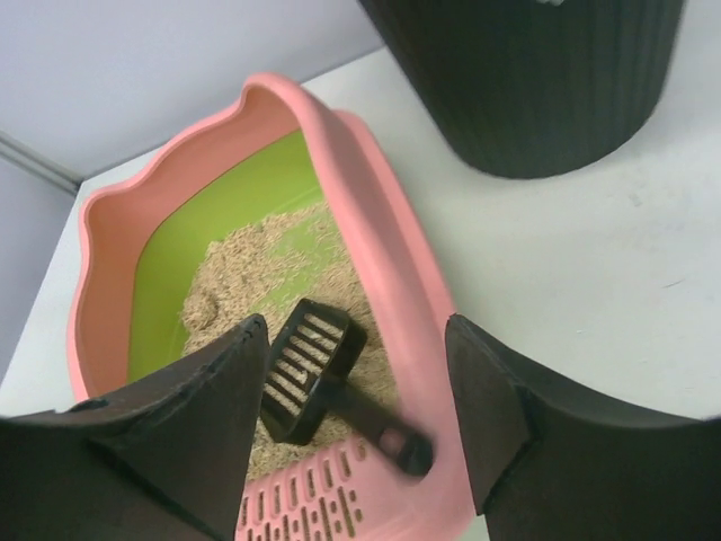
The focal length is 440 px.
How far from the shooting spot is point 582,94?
273 millimetres

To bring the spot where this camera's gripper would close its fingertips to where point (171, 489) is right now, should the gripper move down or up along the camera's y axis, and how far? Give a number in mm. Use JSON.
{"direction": "down", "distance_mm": 20}

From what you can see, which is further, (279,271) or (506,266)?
(279,271)

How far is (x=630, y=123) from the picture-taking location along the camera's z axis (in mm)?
309

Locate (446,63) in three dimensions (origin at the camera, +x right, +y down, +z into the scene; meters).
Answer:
(0.052, -0.130, 0.270)

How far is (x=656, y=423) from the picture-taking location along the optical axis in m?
0.062

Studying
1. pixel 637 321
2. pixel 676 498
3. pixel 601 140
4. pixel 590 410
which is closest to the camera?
pixel 676 498

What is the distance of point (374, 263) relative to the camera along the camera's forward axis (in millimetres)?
243

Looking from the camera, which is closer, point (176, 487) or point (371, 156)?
point (176, 487)

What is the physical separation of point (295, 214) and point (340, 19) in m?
0.252

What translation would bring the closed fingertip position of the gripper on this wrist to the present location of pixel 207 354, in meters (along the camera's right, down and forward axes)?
(-0.036, 0.002, -0.044)

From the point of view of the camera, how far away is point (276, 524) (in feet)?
0.792

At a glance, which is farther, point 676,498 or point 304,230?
point 304,230

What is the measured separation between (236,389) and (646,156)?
1.109 feet

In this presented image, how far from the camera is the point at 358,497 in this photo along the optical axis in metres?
0.224

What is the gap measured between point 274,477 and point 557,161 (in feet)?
0.973

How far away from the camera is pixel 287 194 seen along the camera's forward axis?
1.494 feet

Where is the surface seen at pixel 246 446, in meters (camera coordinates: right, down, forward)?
(-0.032, 0.048, 0.121)

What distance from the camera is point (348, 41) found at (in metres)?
0.543

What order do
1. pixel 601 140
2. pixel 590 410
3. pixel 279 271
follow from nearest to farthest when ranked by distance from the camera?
pixel 590 410
pixel 601 140
pixel 279 271

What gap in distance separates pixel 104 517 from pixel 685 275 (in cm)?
32.4

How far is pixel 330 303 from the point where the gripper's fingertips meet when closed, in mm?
239

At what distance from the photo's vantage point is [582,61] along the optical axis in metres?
0.250

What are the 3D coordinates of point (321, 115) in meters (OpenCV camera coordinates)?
(-0.028, -0.110, 0.303)

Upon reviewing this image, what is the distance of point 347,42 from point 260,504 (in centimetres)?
51.4

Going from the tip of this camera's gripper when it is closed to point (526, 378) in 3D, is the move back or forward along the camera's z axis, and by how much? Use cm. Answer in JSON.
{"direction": "back", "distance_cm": 5.8}

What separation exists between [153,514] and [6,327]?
0.838 metres
